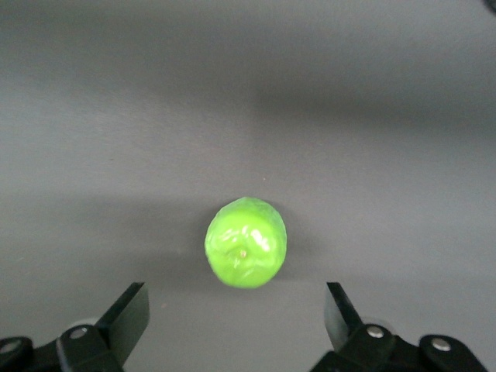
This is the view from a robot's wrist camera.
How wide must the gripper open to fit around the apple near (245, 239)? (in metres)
0.069 metres, roughly.
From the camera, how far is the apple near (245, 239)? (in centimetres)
The camera is 24.0 centimetres from the apple near (245, 239).
